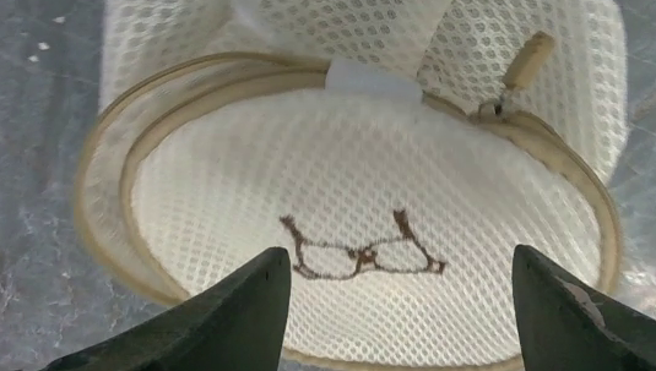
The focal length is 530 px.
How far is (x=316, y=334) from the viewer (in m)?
0.226

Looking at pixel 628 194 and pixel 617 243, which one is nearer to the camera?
pixel 617 243

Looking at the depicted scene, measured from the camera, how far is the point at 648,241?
199mm

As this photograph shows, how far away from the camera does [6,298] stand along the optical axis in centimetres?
29.5

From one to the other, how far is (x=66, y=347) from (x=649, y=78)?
0.317m

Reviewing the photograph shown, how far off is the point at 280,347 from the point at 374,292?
7.1 cm

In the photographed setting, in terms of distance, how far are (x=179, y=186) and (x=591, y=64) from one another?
13.0 centimetres

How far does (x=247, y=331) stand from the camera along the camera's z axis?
4.30 inches

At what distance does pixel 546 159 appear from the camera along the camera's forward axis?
0.442 ft

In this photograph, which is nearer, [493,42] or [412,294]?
[493,42]

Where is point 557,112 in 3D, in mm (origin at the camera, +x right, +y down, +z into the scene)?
(73, -24, 161)

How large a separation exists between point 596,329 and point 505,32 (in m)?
0.107

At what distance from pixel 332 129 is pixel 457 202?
4.2 cm

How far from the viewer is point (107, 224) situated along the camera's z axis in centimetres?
19.1

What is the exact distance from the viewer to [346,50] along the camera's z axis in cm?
17.4

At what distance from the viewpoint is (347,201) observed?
16.1cm

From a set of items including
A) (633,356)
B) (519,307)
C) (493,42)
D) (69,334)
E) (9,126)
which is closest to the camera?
(633,356)

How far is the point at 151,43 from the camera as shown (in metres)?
0.171

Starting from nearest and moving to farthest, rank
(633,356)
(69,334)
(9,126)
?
1. (633,356)
2. (9,126)
3. (69,334)

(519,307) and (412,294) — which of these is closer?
(519,307)

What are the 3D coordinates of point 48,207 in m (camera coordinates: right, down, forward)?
(-0.120, 0.010, 0.249)

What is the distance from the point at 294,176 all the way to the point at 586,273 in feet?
0.306

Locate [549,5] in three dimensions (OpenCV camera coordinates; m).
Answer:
(0.064, -0.052, 0.145)
